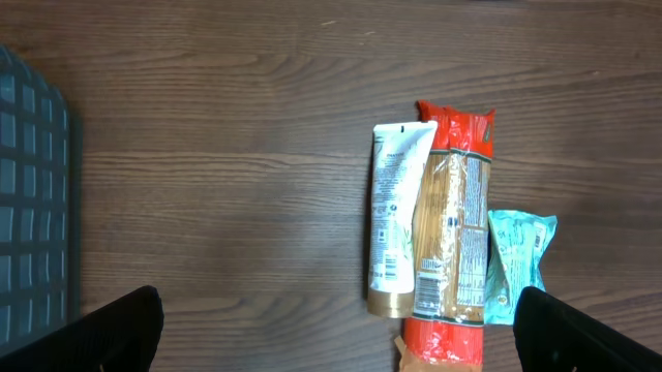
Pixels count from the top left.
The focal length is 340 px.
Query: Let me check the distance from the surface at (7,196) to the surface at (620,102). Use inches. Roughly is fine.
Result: Looks like 26 in.
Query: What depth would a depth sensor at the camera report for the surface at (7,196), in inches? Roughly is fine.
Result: Somewhere near 10 in.
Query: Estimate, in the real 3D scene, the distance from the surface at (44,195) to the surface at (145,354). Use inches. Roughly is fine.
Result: About 12 in.
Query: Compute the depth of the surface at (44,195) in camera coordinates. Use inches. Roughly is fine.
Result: It's roughly 12 in from the lens.
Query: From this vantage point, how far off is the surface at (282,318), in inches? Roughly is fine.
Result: I'd estimate 15 in.
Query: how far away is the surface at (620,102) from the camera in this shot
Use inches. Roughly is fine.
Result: About 17 in.
